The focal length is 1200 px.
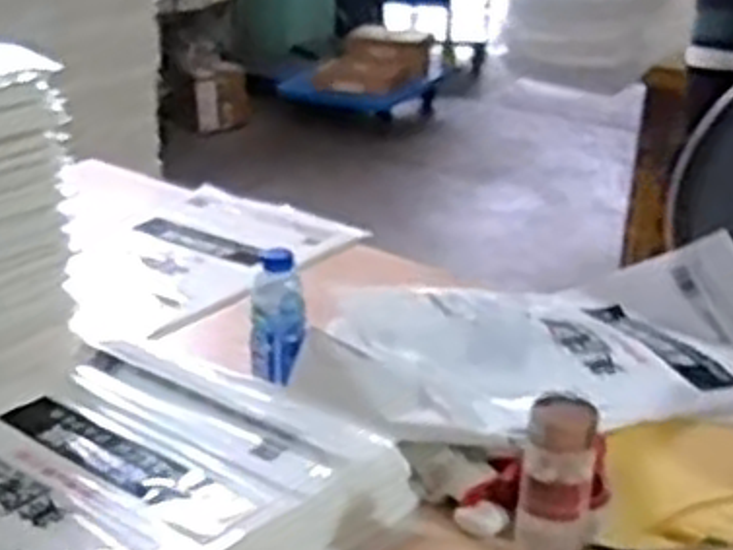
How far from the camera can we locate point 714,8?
244.3 centimetres

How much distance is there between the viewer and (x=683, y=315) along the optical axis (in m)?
1.708

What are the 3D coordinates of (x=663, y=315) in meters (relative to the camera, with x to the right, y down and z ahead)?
(0.405, 0.059, 1.714)

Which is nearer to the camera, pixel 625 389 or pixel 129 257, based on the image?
pixel 625 389

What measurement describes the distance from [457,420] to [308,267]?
0.667 metres

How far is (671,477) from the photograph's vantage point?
1.344m

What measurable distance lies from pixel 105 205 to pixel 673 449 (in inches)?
45.65

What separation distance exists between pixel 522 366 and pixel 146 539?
0.603 meters

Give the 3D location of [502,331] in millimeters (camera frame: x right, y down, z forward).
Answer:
(173, 75, 1585)

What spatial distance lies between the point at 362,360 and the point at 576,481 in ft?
1.132

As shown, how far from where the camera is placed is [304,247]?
78.21 inches

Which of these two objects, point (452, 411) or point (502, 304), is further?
point (502, 304)

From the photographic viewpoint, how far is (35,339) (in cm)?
153.4

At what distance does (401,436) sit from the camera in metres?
1.326

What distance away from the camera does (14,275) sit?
4.850 feet

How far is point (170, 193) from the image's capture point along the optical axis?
215.4cm

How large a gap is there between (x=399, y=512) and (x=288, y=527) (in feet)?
0.480

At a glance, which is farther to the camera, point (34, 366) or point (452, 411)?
point (34, 366)

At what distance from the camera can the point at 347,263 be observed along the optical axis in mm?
1960

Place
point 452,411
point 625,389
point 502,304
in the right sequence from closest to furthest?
point 452,411 < point 625,389 < point 502,304

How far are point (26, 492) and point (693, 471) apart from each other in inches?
28.54

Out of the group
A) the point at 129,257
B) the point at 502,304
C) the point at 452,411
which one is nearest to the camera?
the point at 452,411

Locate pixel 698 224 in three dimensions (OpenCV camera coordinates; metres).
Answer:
(0.522, -0.076, 1.995)
